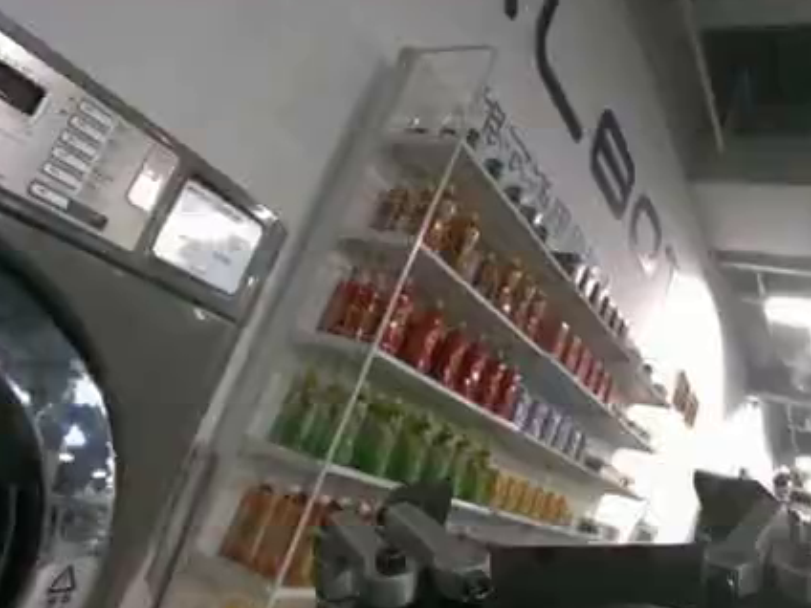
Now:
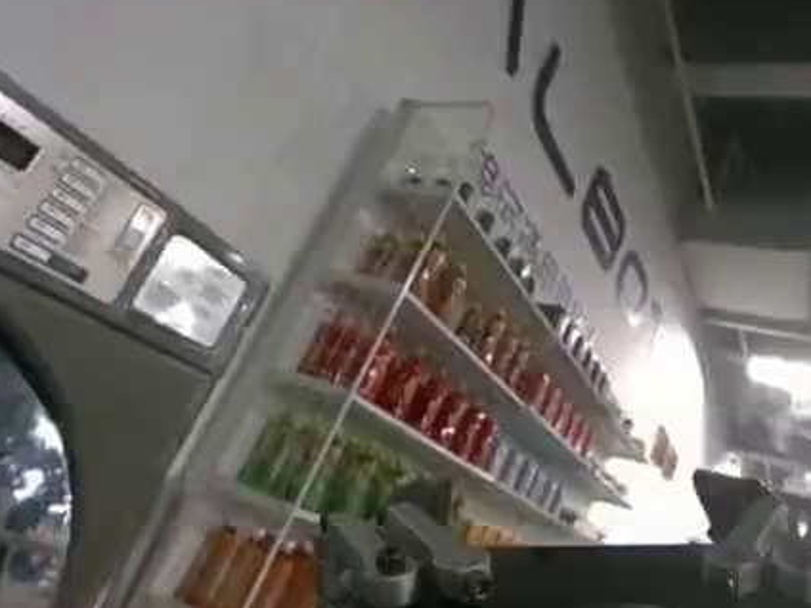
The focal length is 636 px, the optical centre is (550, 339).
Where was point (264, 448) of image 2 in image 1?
[292, 408]
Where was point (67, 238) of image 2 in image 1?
[83, 183]
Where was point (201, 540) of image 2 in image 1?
[240, 498]
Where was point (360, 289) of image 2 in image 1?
[374, 245]
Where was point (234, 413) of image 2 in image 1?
[260, 375]
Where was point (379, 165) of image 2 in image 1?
[385, 116]
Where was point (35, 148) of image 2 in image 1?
[42, 91]
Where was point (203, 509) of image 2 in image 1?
[238, 469]
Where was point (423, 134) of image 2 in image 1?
[427, 83]
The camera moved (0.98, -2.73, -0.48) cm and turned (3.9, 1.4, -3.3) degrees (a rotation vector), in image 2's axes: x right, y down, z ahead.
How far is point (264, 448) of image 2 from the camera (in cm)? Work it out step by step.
In image 1: (292, 408)
Lens distortion: small
Corrected for the turn = (292, 408) rotated by (-3.9, -1.4, 3.3) degrees = (266, 437)
Disparity in y = 437 − 448 = -11 px
Pixels from centre = 437 − 339 = 98 px
Depth = (focal length × move down − pixels from centre × move ahead) ÷ disparity = (636 × (-2.73) − 98 × (-0.48)) ÷ (-11) = (-1736.28 − (-47.04)) ÷ (-11) = -1689.24 ÷ (-11) = 153.6 cm
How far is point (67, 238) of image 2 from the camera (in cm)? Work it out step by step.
In image 1: (83, 183)
Lens distortion: small
Corrected for the turn = (83, 183) rotated by (-3.9, -1.4, 3.3) degrees = (75, 199)
Disparity in y = 199 − 238 = -39 px
Pixels from centre = 199 − 339 = -140 px
Depth = (focal length × move down − pixels from centre × move ahead) ÷ disparity = (636 × (-2.73) − (-140) × (-0.48)) ÷ (-39) = (-1736.28 − 67.2) ÷ (-39) = -1803.48 ÷ (-39) = 46.2 cm
